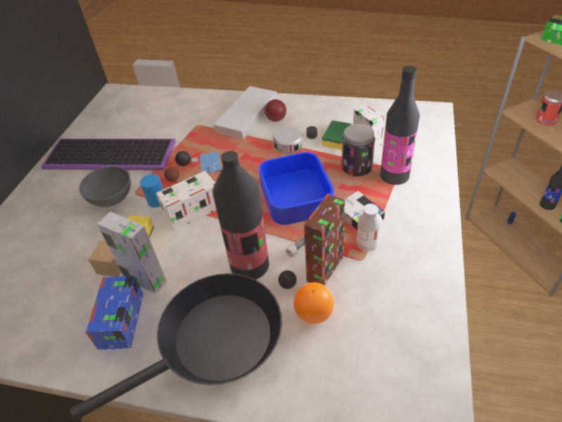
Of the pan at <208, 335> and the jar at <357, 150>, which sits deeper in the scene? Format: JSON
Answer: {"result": "jar"}
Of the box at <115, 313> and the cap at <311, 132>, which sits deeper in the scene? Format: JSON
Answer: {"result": "cap"}
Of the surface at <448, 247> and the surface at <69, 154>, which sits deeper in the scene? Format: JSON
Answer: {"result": "surface at <69, 154>"}
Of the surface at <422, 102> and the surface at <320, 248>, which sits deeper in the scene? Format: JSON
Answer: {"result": "surface at <422, 102>"}
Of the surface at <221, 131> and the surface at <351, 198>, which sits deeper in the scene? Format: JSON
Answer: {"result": "surface at <221, 131>"}
